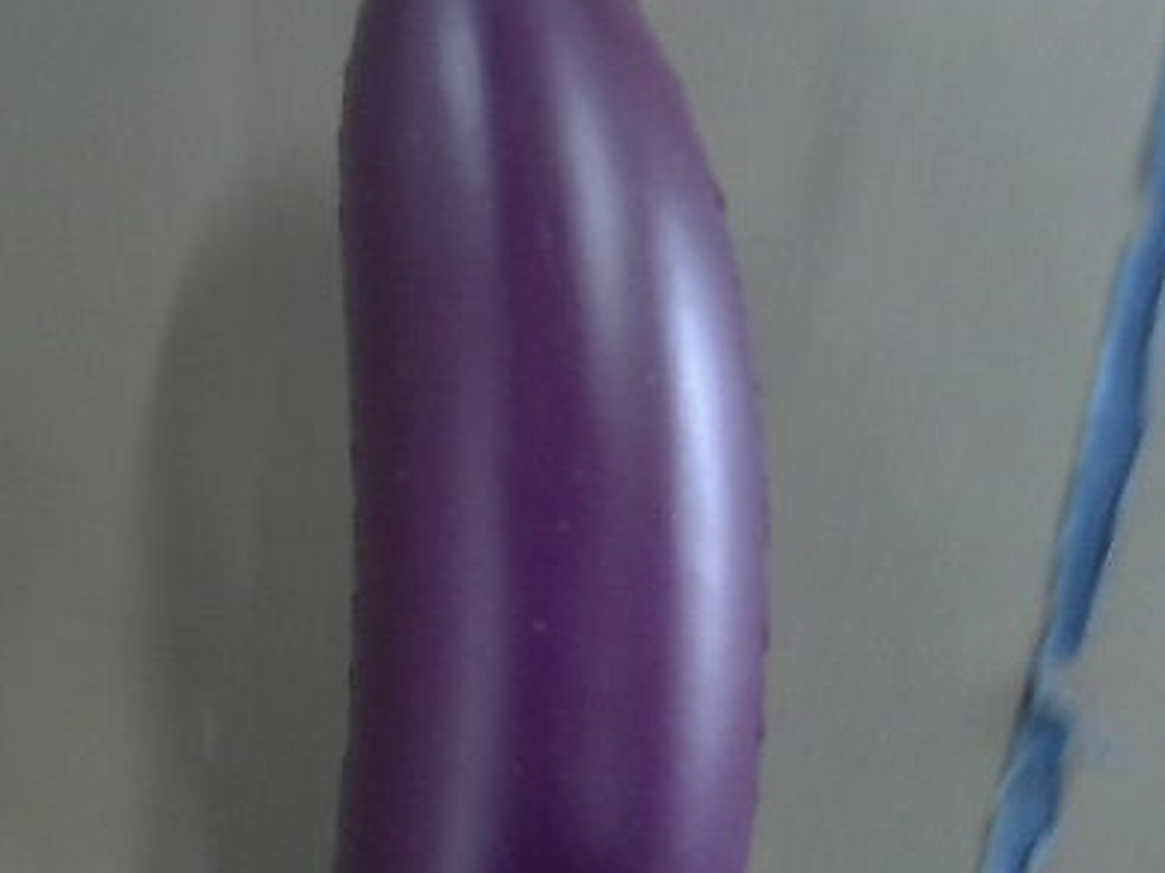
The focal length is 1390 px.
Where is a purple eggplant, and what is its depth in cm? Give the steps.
Location: (552, 382)
Edges: (360, 506), (765, 515)
Apparent size = √((765 − 360)² + (515 − 506)²) = 405 px
True size ≈ 4.1 cm
Depth = focal length × true size / apparent size = 1390 × 4.1 / 405 = 14.1 cm
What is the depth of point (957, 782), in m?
0.20
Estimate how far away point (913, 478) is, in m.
0.20
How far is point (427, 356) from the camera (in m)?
0.14
